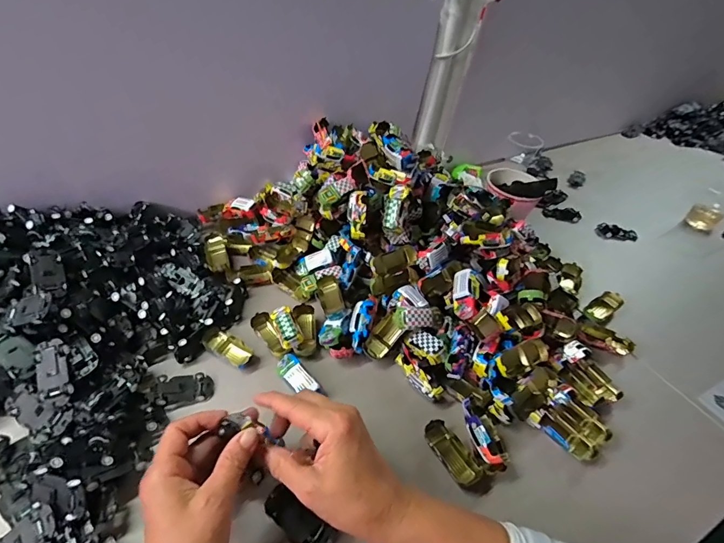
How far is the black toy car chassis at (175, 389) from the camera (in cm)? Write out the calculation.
Endpoints: (144, 394), (215, 388)
Actual span ~ 7.5 cm
Span in pixels = sqrt((215 - 144)**2 + (394 - 388)**2) = 71 px
Focal length ~ 390 px
Depth = focal length * actual span / span in pixels = 390 * 7.5 / 71 = 41.2 cm
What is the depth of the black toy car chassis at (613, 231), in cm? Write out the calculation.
Endpoints: (594, 229), (637, 236)
Actual span ~ 7.6 cm
Span in pixels = sqrt((637 - 594)**2 + (236 - 229)**2) = 44 px
Depth = focal length * actual span / span in pixels = 390 * 7.6 / 44 = 67.4 cm
